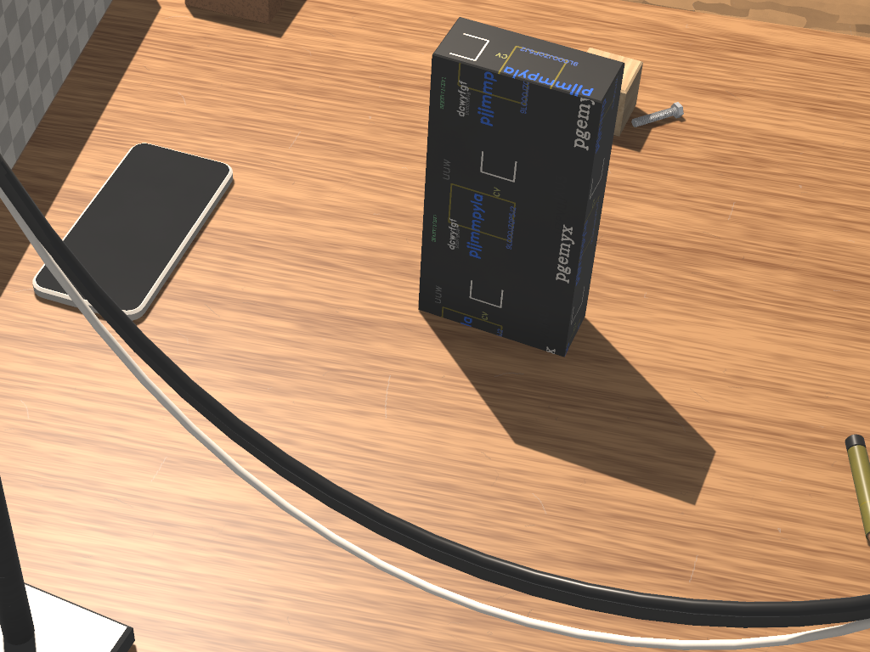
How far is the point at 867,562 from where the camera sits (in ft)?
2.81

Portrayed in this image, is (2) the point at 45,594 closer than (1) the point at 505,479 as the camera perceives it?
Yes

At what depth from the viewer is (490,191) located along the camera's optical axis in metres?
0.89

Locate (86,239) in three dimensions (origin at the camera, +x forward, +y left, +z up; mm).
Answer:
(990, 210, 52)

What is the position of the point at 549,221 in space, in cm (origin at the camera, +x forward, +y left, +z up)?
(88.5, -6.2, 5.7)

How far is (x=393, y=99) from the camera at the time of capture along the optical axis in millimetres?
1114

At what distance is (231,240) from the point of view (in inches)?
39.68

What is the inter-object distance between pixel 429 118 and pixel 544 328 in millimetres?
148

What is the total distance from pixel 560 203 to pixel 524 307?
85 mm

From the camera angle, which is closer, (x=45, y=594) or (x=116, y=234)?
(x=45, y=594)

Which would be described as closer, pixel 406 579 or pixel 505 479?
pixel 406 579

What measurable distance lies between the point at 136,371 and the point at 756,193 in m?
0.57

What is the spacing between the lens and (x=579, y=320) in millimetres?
961

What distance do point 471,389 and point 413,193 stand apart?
0.17m

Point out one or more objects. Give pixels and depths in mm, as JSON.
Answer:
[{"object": "bolt", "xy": [659, 115], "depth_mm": 1105}]

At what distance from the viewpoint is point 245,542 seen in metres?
0.85

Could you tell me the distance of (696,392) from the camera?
0.94 meters

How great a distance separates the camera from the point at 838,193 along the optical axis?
3.496ft
